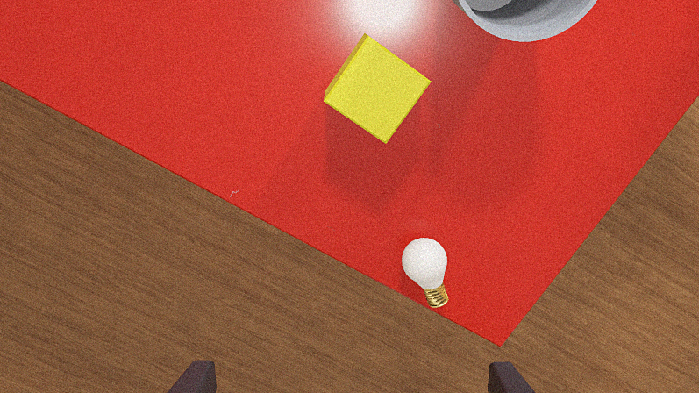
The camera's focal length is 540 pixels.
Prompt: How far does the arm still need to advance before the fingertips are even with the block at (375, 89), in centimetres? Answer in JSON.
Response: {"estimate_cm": 23.5}

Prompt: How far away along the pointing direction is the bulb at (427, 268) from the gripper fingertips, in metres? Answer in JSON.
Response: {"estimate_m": 0.252}

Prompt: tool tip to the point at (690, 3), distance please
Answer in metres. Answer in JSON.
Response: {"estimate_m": 0.380}

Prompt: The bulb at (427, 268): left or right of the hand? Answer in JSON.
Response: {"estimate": "right"}

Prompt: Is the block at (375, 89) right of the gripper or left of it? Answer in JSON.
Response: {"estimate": "right"}

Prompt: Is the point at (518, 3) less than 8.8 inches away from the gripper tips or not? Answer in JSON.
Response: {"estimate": false}

